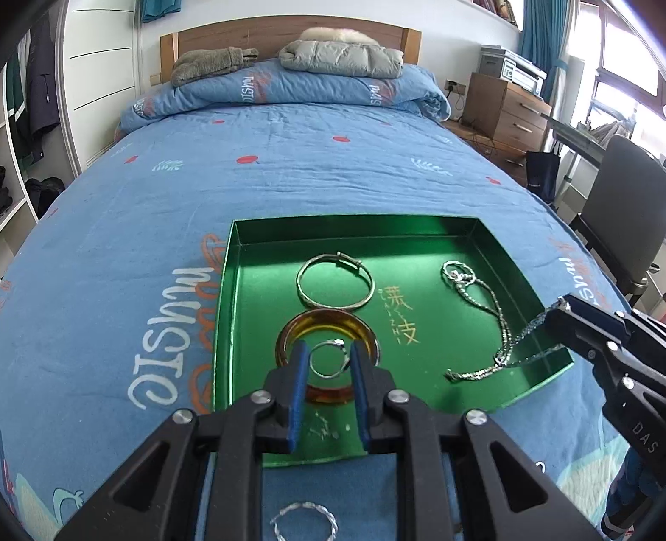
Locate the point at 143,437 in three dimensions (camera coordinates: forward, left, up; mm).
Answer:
(123, 139, -121)

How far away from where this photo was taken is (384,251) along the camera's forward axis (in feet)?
0.91

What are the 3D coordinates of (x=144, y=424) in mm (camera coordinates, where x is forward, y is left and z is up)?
(130, 141, -113)

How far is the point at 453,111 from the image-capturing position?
146.1 cm

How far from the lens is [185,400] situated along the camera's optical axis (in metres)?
0.15

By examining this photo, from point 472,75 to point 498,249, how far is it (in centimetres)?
184.8

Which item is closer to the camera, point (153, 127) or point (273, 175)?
point (273, 175)

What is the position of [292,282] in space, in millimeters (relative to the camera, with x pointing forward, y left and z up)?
(239, 37, -11)

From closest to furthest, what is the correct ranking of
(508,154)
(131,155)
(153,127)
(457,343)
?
(457,343) → (131,155) → (153,127) → (508,154)

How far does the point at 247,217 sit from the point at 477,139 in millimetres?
1529

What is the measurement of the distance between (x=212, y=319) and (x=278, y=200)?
0.20m

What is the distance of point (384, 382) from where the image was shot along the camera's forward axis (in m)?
0.09

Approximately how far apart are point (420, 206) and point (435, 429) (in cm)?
36.2

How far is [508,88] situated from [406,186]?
4.724 ft

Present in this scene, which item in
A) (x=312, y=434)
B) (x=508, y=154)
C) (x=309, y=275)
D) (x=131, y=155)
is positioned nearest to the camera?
(x=312, y=434)

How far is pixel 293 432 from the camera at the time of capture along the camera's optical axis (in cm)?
6.4

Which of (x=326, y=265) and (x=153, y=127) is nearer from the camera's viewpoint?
(x=326, y=265)

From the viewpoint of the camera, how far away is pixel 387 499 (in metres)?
0.12

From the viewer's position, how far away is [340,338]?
199 millimetres

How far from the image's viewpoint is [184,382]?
160mm

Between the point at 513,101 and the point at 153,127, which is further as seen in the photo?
the point at 513,101

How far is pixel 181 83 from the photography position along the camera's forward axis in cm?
77.1

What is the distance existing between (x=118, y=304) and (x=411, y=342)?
0.941 ft
